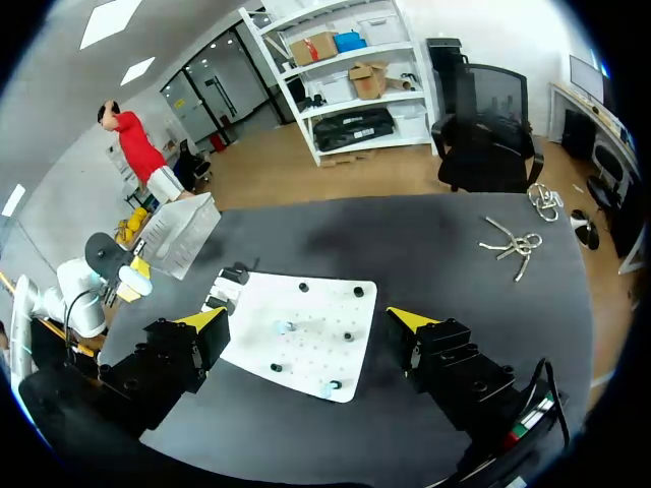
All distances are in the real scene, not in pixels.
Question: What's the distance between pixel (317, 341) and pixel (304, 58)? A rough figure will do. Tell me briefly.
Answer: About 178 cm apart.

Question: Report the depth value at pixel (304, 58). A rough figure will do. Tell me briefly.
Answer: Roughly 122 cm from the viewpoint.

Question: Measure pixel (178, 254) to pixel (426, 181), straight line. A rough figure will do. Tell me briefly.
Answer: It comes to 158 cm.

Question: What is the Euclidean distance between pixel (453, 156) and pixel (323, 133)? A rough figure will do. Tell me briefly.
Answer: Roughly 126 cm.

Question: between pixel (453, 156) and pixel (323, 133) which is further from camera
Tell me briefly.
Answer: Pixel (323, 133) is farther.

